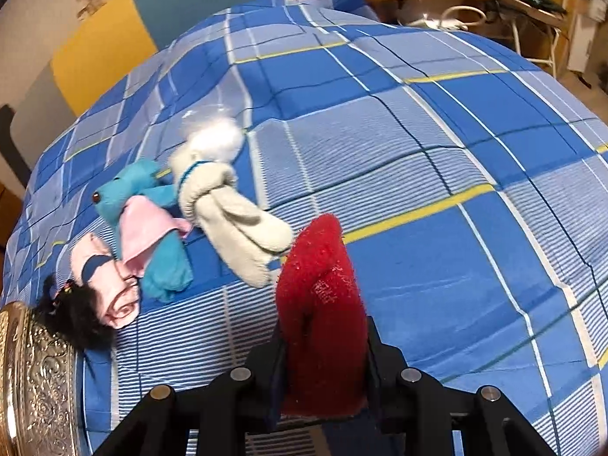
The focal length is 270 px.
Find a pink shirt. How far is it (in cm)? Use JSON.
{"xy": [147, 227], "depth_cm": 18.6}
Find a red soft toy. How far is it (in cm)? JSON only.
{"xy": [322, 297], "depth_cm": 10.4}
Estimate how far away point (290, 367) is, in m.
0.098
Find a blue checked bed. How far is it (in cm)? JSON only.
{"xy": [479, 174], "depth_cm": 17.5}
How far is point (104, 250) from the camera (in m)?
0.207
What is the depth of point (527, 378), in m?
0.109
